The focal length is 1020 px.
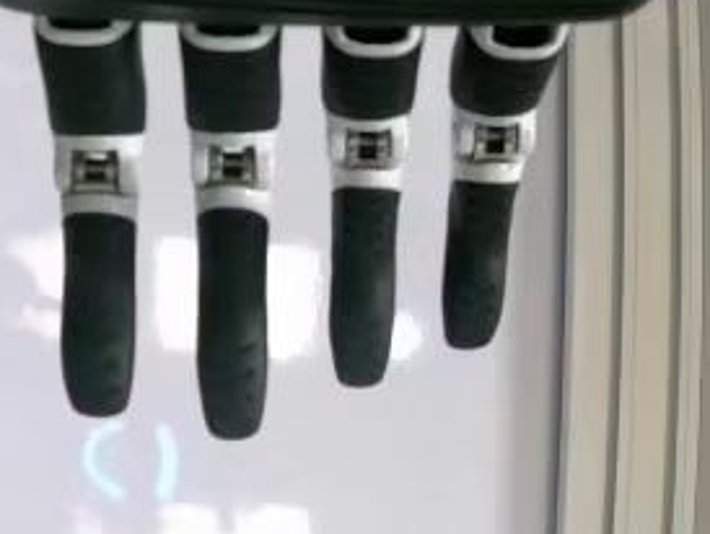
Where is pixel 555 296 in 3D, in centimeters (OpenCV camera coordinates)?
(14.5, 2.2, 73.7)

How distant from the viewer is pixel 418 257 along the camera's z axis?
0.716 m

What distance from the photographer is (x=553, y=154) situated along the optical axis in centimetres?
74.6

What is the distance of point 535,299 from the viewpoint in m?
0.733

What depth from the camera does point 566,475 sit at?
2.336ft

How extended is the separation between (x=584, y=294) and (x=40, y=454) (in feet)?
1.268

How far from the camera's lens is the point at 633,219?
2.412 feet

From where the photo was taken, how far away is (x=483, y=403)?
0.713 m

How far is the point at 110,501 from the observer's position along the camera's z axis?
61.1 cm

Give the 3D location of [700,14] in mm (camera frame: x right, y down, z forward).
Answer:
(280, -203, 785)

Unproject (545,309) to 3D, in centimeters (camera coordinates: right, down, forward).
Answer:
(13.7, 3.1, 73.4)

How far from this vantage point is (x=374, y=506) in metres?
0.678

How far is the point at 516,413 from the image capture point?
28.45 inches
